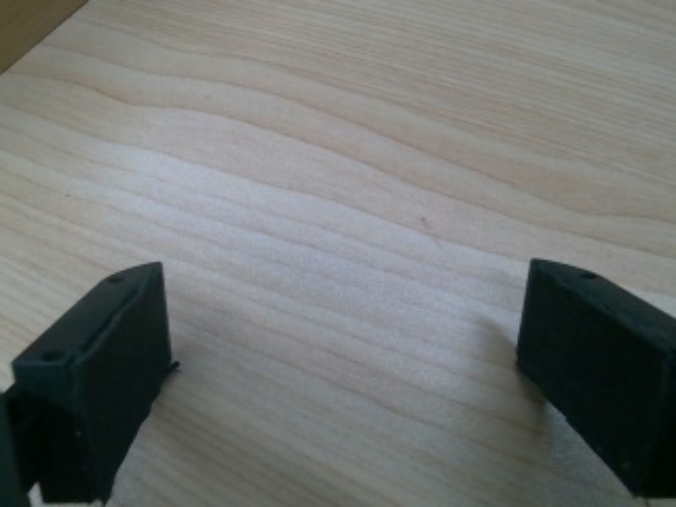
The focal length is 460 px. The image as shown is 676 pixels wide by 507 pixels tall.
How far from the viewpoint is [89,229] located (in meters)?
0.115

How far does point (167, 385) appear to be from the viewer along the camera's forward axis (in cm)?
9.8

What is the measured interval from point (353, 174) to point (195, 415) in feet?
0.244

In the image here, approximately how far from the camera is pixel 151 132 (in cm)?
13.2

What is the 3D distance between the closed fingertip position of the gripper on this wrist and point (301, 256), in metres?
0.012

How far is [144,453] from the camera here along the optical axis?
91mm

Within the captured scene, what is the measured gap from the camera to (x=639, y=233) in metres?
0.126

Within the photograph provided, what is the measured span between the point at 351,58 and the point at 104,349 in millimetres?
126

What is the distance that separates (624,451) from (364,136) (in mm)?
98

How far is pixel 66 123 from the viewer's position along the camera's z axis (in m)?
0.132

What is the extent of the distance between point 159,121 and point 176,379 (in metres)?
0.079

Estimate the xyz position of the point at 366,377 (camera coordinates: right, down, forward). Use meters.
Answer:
(0.006, 0.027, 0.102)

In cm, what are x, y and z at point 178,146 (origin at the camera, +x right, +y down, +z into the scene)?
(-4.6, -3.1, 13.0)

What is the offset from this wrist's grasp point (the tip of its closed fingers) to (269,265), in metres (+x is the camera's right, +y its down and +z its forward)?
(-0.017, -0.004, 0.001)

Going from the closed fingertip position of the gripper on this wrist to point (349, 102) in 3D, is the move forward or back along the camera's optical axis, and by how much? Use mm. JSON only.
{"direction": "forward", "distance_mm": 30}

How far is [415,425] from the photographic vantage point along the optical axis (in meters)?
0.098

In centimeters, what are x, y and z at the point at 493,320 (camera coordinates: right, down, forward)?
(3.6, 1.6, 11.1)

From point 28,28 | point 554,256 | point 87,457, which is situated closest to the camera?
point 87,457

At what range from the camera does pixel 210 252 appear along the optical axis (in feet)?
0.376

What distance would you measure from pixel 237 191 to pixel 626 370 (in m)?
0.095

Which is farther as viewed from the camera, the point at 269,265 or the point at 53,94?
the point at 53,94

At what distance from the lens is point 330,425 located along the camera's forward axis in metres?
0.097

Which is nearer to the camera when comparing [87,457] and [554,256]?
[87,457]

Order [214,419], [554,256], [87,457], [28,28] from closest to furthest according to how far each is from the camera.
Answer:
1. [87,457]
2. [214,419]
3. [554,256]
4. [28,28]

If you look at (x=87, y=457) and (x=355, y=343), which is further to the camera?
(x=355, y=343)

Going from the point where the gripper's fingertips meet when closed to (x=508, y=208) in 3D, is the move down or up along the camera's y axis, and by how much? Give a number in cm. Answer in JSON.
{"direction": "up", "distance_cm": 1.9}

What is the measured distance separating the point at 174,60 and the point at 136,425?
12.2 centimetres
